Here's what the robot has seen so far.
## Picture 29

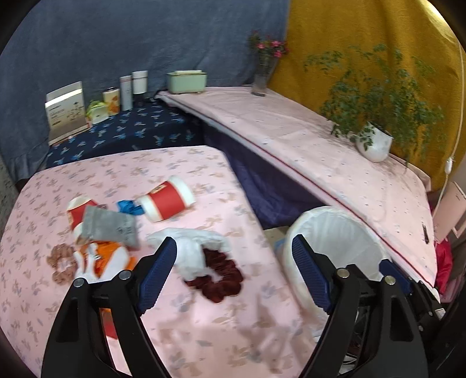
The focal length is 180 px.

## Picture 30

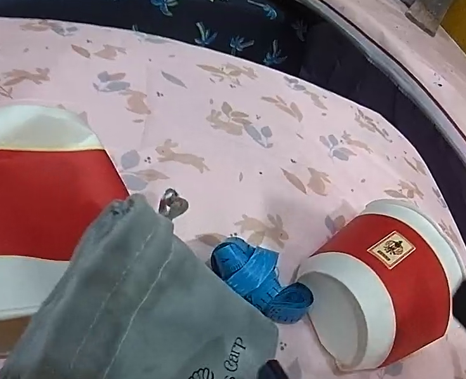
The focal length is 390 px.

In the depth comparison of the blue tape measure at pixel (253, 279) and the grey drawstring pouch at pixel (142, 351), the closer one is the grey drawstring pouch.
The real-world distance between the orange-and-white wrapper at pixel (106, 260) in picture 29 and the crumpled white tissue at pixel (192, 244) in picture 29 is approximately 11.4 cm.
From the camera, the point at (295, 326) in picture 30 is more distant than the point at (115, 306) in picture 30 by 7.5 cm.
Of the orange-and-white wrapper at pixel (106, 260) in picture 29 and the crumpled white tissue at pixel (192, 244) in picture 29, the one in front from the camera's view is the orange-and-white wrapper.
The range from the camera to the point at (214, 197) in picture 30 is 19.8 cm.
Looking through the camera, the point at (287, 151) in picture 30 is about 25.1 cm away.
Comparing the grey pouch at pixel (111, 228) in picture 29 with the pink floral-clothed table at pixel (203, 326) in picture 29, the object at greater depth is the grey pouch.
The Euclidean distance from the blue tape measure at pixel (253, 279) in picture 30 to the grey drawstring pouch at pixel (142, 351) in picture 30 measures 5.9 cm.
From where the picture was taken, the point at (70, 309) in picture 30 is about 8.1 cm away.
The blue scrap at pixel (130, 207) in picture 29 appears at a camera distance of 28.2 cm.
